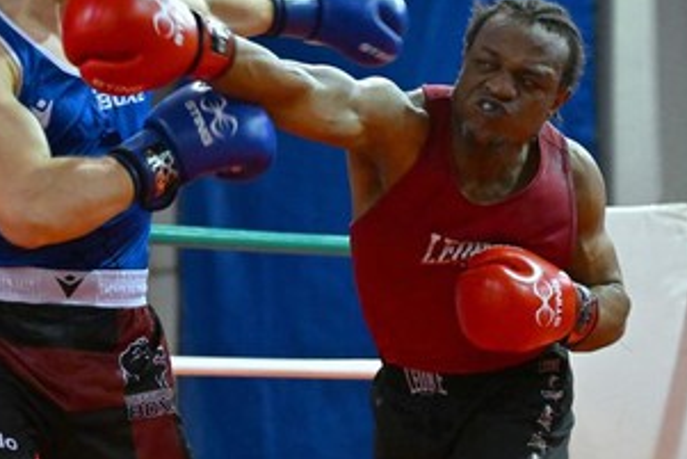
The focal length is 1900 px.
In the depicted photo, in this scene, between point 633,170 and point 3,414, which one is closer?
point 3,414

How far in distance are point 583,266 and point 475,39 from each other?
17.1 inches

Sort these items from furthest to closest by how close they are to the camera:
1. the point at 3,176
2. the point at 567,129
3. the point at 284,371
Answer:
the point at 567,129 > the point at 284,371 > the point at 3,176

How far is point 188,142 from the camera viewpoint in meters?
2.46

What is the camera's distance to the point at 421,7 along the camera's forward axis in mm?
9515

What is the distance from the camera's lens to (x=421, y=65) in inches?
372

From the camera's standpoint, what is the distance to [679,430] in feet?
12.2

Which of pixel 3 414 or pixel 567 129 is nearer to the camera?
pixel 3 414

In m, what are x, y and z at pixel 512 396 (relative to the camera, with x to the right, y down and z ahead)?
(0.27, 0.27, 3.03)

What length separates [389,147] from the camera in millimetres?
3042

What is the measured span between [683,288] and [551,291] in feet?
3.02

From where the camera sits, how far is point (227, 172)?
2522 millimetres

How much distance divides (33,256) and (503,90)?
33.6 inches

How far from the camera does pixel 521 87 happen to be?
3001 mm

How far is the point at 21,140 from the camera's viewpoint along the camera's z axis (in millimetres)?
2361

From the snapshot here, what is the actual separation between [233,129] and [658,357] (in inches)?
58.0

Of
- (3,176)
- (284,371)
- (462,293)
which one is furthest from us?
(284,371)

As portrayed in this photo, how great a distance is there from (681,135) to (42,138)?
6.89 meters

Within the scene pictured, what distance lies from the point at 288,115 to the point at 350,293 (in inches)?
270

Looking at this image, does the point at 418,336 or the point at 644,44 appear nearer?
the point at 418,336

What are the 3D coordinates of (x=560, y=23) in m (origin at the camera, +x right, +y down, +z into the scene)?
(0.35, -0.33, 3.07)

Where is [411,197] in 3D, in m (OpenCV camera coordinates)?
(0.11, -0.05, 3.04)

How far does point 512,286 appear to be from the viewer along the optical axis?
2815 millimetres
